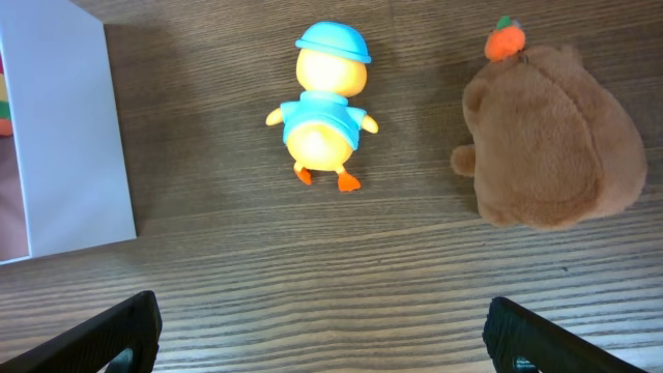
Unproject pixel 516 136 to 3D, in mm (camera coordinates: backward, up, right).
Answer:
(-183, 27, 103)

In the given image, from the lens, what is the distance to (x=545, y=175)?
0.176 m

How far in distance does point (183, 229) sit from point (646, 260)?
351 millimetres

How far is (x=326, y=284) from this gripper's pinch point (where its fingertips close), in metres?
0.174

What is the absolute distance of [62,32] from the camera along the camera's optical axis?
24.2 centimetres

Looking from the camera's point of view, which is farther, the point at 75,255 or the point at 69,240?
the point at 75,255

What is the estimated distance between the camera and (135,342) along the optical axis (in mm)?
82

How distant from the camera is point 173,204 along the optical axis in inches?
11.00

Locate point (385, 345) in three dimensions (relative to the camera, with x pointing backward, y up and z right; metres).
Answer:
(-0.258, -0.123, 0.044)

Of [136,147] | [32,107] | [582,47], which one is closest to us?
[32,107]

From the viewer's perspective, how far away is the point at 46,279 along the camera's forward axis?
0.955 ft

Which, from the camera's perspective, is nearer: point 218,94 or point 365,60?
point 365,60

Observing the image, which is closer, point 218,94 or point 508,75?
point 508,75

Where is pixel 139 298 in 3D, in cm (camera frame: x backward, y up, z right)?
(-8.5, -2.9, -4.8)

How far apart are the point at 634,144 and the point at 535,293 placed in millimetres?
128

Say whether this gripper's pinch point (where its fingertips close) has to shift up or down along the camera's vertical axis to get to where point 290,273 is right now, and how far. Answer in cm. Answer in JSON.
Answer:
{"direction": "down", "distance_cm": 3.5}

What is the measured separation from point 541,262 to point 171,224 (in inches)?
11.46

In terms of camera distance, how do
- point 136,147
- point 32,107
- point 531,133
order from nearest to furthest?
point 531,133
point 32,107
point 136,147

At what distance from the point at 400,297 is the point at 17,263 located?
0.333 m

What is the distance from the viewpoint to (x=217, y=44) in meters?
0.279

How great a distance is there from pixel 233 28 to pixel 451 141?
0.199 meters

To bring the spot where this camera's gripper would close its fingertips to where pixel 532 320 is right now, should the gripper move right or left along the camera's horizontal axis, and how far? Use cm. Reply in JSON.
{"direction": "right", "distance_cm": 4.7}

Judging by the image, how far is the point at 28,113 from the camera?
20.6 centimetres

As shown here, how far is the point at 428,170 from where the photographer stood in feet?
0.844

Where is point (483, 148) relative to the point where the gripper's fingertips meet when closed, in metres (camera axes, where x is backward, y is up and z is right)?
(-0.113, 0.058, 0.096)

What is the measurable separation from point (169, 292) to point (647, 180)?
0.376m

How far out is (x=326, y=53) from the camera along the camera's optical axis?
223mm
